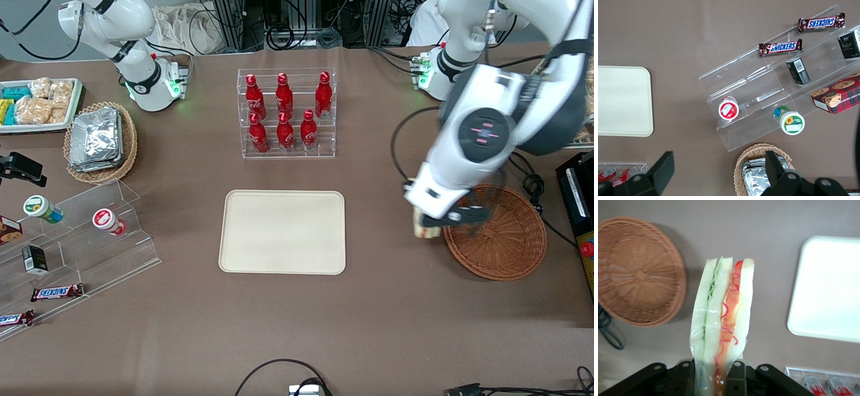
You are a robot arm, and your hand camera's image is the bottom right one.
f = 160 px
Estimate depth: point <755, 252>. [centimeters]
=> 41.0 cm.
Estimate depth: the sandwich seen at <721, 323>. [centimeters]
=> 12.4 cm.
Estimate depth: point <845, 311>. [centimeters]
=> 42.6 cm.
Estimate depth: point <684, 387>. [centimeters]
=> 8.6 cm.
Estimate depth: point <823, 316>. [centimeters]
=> 43.8 cm.
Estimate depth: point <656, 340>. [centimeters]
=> 54.4 cm.
